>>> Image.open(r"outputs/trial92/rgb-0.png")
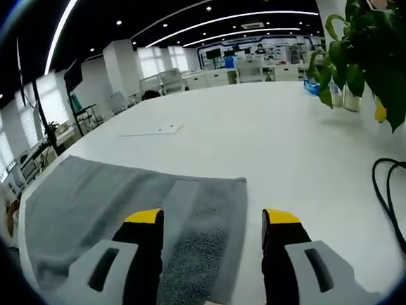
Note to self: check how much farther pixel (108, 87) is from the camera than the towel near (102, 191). 147.1 inches
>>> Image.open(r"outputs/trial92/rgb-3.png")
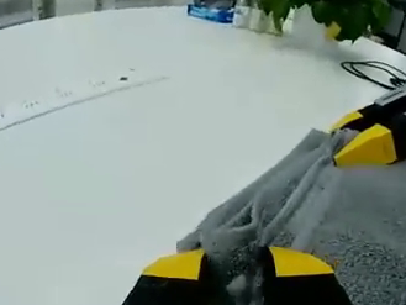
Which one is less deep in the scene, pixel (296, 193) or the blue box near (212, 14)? pixel (296, 193)
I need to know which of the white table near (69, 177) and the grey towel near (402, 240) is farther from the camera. the white table
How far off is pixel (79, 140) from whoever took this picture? 7.9 inches
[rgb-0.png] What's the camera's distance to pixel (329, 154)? 6.6 inches
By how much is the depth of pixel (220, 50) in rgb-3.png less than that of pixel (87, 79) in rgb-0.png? 110.0 inches
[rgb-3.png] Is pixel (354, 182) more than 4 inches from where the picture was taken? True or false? true
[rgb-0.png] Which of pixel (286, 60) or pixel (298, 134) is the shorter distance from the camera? pixel (298, 134)
